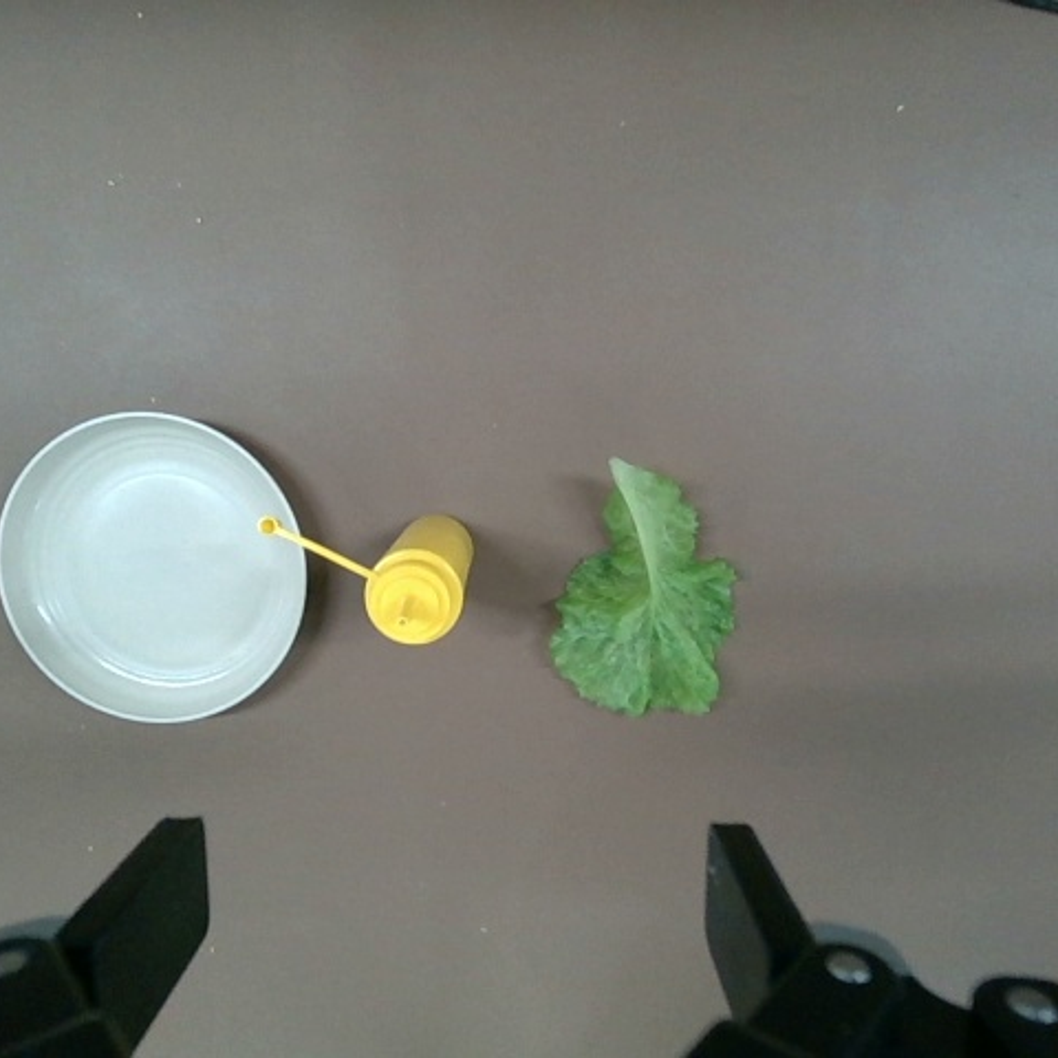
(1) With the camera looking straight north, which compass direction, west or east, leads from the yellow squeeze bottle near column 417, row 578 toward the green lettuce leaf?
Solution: east
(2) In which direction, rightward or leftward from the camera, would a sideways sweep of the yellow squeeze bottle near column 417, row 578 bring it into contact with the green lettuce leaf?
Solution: rightward
